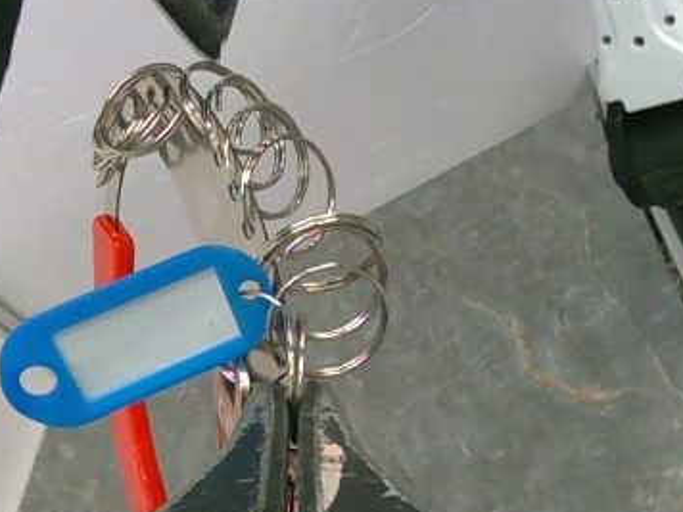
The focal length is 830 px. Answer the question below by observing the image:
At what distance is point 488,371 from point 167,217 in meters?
0.444

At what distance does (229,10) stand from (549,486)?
46.6cm

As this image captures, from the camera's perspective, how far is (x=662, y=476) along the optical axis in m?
0.488

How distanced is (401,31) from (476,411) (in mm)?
376

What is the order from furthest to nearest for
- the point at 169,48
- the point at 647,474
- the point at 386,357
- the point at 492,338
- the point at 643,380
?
the point at 169,48
the point at 386,357
the point at 492,338
the point at 643,380
the point at 647,474

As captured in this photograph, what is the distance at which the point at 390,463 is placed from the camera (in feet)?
2.029

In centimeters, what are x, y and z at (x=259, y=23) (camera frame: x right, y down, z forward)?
(-7.8, -21.6, 78.6)

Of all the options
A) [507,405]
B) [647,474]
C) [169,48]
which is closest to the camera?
[647,474]

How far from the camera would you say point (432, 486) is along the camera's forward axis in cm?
57.9

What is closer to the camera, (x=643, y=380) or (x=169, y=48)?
(x=643, y=380)

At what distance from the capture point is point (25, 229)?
0.942 metres

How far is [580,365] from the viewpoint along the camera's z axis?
0.581 m

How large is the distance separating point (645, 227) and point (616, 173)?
0.496 ft

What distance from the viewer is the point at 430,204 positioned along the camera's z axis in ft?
2.689

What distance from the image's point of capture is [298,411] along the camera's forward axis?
130 mm

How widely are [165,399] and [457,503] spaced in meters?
0.395

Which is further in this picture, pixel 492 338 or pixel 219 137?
pixel 492 338

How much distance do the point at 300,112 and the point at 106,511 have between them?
43.8cm

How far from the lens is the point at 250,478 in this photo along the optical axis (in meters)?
0.099

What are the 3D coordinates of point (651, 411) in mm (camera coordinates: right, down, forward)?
(193, 98, 522)

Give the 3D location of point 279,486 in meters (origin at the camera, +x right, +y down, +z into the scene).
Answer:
(-0.008, 0.028, 0.099)

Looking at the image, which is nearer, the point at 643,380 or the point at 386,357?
the point at 643,380

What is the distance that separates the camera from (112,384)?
141 mm
